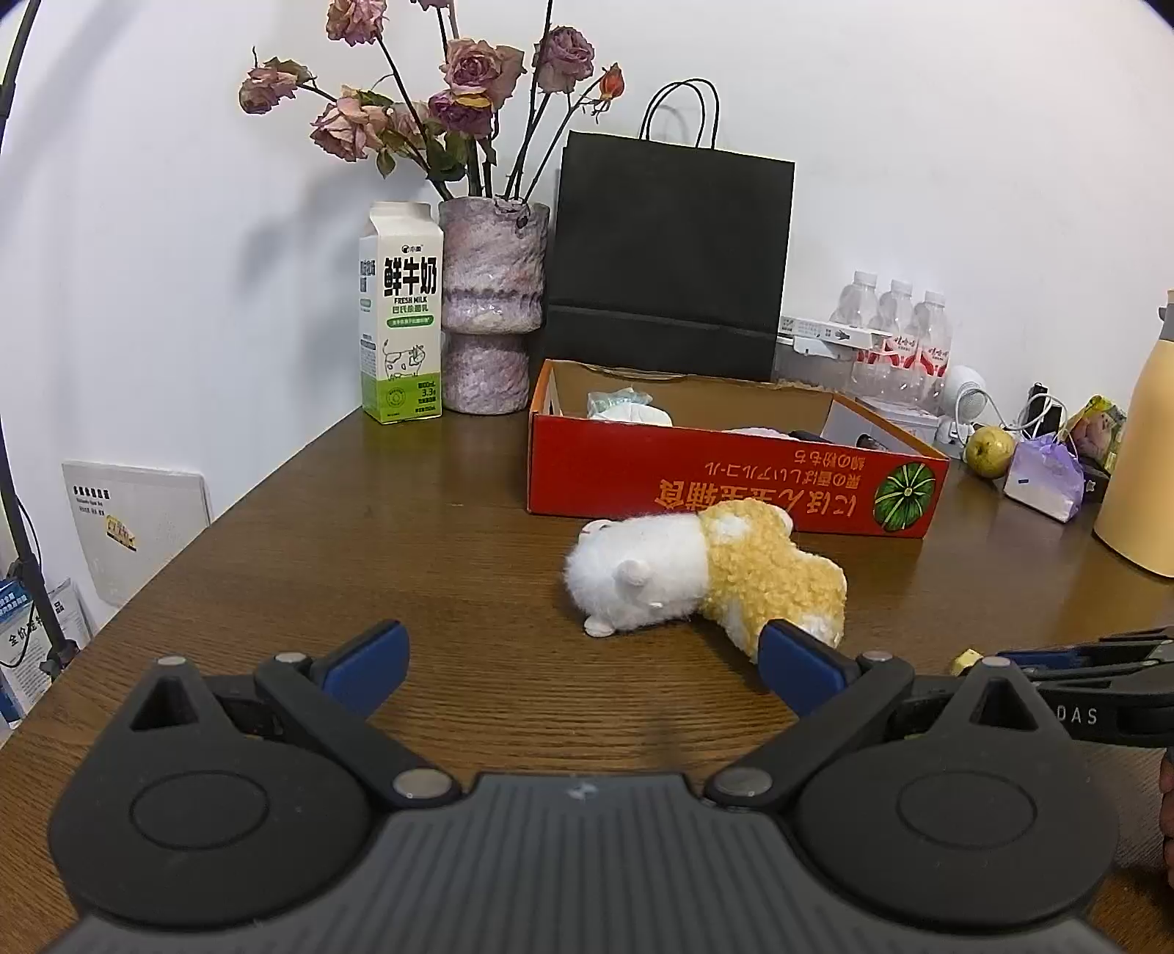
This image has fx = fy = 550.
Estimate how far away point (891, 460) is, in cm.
36.3
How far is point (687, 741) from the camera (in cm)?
20.0
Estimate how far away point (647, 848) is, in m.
0.049
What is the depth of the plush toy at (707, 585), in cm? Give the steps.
Physical size ≈ 12.4 cm
Opposite edges: (577, 605), (838, 566)
Apparent size = √((838 - 577)² + (605 - 566)²) = 264 px
Distance = focal length × physical size / apparent size = 550 × 12.4 / 264 = 25.8 cm
